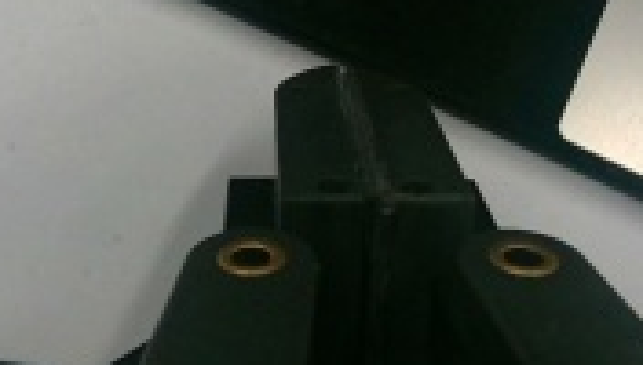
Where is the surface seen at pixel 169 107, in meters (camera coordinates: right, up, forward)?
(-0.022, 0.011, 0.113)

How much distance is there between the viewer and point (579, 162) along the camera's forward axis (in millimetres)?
115

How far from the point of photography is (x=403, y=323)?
0.080 meters

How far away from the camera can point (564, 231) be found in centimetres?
11.1

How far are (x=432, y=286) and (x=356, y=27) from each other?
0.175 ft

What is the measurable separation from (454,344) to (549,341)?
0.013m

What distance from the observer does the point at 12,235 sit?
104mm

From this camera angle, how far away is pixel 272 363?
0.060 m

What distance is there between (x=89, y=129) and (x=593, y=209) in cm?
7.2

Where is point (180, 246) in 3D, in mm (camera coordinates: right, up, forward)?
(-19, -9, 105)

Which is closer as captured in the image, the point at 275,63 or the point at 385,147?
the point at 385,147

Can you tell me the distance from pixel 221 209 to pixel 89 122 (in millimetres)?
23

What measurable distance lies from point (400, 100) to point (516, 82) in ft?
0.095

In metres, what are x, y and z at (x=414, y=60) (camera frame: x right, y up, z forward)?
(0.014, 0.018, 0.119)

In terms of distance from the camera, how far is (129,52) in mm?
116

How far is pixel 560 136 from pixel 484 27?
0.021 m

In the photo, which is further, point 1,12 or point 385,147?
point 1,12

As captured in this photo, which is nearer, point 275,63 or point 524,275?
point 524,275

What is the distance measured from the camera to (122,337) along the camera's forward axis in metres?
0.100

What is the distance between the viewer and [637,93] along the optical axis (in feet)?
0.392

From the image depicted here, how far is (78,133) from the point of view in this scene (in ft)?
0.362
